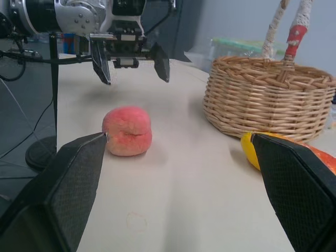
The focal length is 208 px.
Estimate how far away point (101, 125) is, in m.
0.303
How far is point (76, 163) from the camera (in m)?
0.067
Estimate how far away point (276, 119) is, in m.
0.289
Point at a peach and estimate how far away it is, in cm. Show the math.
Pixel: (127, 131)
Endpoints: (124, 106), (129, 156)
Apparent size = √((129 - 124)² + (156 - 106)²) = 50 px
Physical size ≈ 5.8 cm
Distance = focal length · physical size / apparent size = 208 · 5.8 / 50 = 24.1 cm
